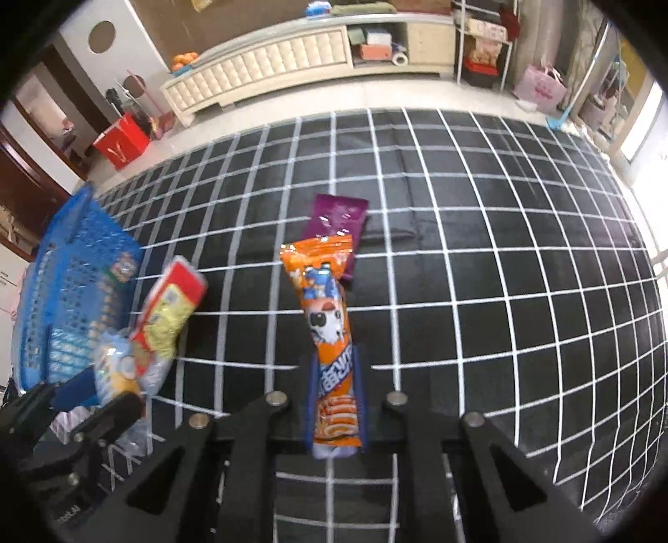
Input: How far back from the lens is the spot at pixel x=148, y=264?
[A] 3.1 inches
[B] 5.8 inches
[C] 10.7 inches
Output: C
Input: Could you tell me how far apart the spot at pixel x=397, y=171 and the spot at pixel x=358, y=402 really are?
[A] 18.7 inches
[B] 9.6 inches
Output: B
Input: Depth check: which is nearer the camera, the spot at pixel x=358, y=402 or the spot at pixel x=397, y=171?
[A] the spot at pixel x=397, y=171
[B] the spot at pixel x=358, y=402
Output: B
